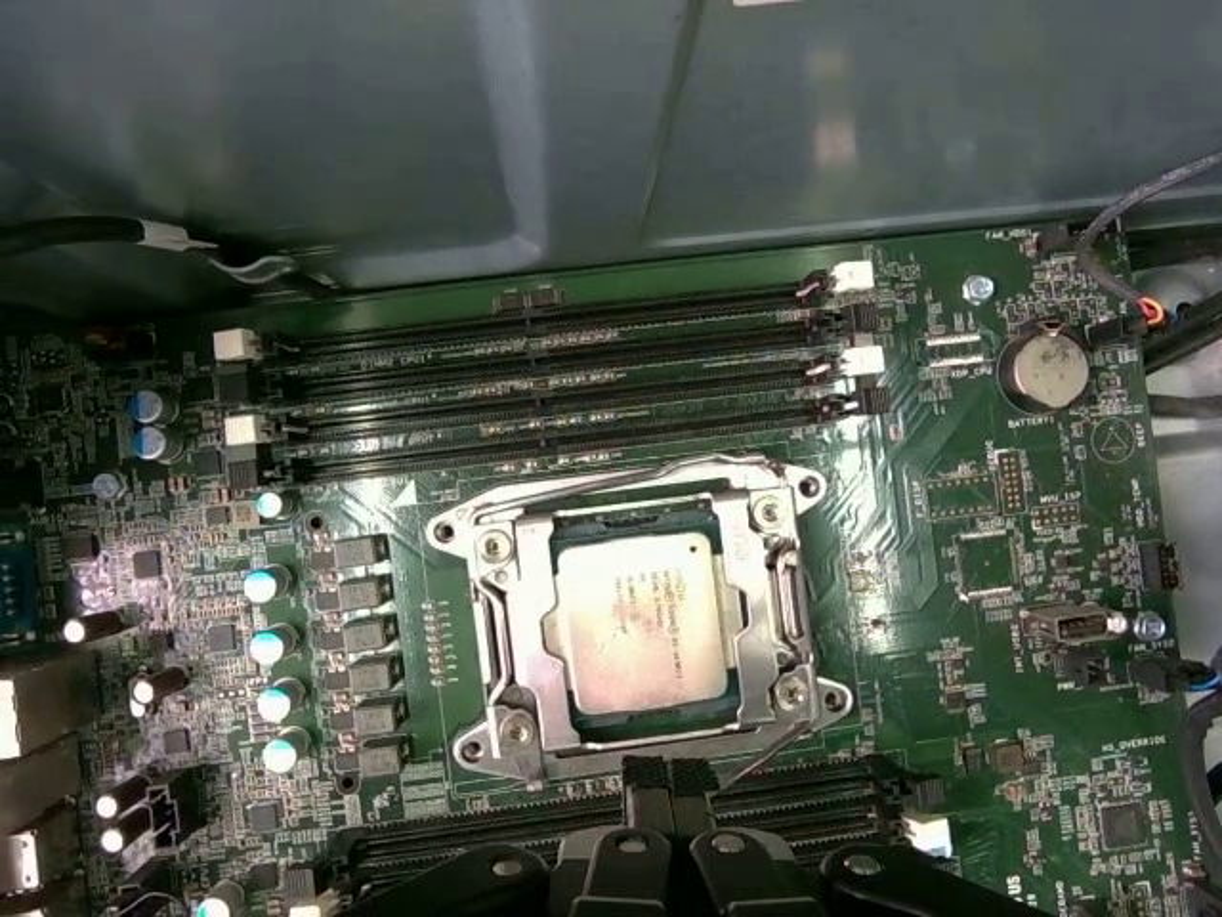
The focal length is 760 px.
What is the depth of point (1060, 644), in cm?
19.8
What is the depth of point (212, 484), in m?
0.19
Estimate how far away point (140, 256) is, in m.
0.15
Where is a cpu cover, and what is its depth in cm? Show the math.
Location: (514, 639)
Endpoints: (480, 648), (807, 606)
Span in pixels = √((807 - 480)² + (648 - 606)²) = 330 px
Actual span ≈ 8.3 cm
Distance from the camera = focal length × actual span / span in pixels = 760 × 8.3 / 330 = 19.1 cm
